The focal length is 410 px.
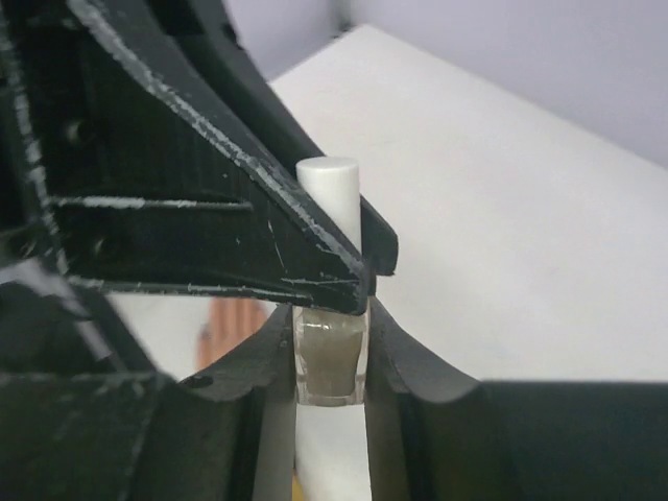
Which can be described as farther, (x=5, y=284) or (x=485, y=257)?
(x=485, y=257)

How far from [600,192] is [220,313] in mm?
544

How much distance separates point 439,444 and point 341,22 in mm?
997

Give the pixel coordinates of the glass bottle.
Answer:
[331,363]

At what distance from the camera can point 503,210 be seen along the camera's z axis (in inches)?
22.40

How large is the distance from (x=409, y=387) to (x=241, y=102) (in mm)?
83

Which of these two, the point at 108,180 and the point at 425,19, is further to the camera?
the point at 425,19

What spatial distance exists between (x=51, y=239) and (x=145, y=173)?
0.028 meters

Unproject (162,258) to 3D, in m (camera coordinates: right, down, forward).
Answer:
(-0.045, 0.001, 0.105)

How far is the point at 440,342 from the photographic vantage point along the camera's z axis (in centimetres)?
48.1

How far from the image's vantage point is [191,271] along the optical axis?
0.105 m

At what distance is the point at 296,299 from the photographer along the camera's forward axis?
0.100 m

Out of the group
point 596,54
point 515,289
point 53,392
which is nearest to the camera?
point 53,392

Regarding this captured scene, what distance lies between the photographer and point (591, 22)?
54.0 cm

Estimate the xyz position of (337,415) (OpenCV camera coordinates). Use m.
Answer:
(0.003, 0.177, 0.448)

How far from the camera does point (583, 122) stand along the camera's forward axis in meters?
0.634

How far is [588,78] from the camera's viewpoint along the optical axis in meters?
0.589

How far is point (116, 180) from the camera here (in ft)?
0.325
